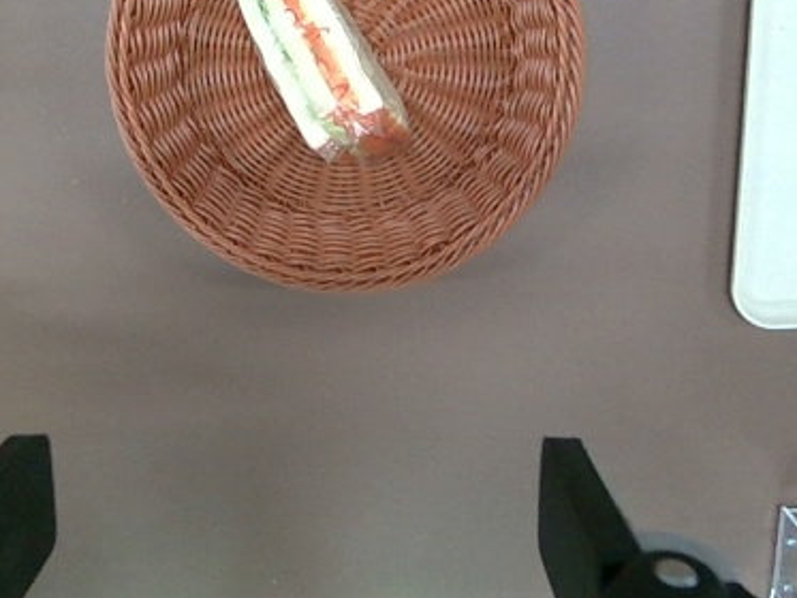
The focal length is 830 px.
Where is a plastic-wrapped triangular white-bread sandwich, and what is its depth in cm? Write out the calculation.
Pixel: (338, 92)
Endpoints: (274, 78), (357, 30)
Size in the image = √((357 - 274)² + (78 - 30)²) = 96 px
Physical size ≈ 5.4 cm
Distance from the camera = focal length × physical size / size in the image = 830 × 5.4 / 96 = 46.7 cm
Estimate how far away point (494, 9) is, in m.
0.53
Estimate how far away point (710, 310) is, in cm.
59.9
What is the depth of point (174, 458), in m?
0.63
